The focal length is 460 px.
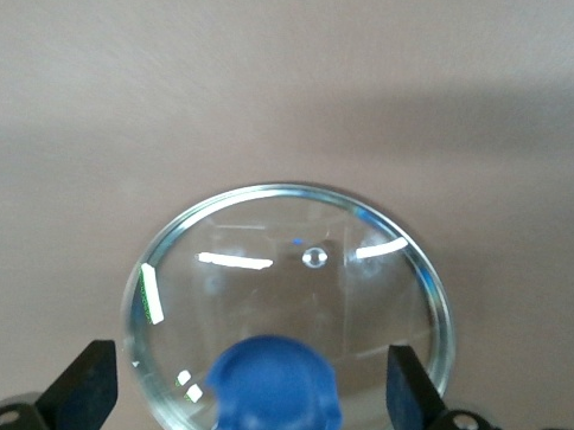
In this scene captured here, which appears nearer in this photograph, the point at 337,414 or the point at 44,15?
the point at 337,414

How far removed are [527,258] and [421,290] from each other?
5.4 centimetres

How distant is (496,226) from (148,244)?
17.6 centimetres

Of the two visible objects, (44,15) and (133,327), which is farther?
(133,327)

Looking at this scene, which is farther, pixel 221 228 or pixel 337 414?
pixel 221 228

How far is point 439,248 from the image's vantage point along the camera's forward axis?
230mm

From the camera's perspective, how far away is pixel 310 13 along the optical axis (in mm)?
207

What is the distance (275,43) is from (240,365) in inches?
5.67

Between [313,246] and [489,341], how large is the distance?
4.10 inches

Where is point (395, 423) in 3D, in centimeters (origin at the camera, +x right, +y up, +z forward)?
(3.3, -6.3, 14.2)

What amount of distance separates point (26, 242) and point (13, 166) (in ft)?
0.137

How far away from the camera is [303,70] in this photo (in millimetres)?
213

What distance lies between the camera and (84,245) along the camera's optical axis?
245mm

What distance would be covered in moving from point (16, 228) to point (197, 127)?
0.381 feet

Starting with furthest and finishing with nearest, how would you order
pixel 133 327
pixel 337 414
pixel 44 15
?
pixel 133 327 > pixel 44 15 > pixel 337 414

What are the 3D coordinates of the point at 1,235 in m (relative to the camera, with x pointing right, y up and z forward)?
(-0.155, -0.011, 0.247)

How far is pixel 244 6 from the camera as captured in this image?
20.8cm

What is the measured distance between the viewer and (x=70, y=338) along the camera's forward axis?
0.260 meters

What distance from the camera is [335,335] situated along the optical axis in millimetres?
246

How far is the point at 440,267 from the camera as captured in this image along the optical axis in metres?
0.233

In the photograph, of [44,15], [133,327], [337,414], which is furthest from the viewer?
[133,327]

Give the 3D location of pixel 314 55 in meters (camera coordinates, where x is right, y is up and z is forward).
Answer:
(0.013, 0.075, 0.211)

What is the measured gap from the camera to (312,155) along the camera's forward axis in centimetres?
22.3
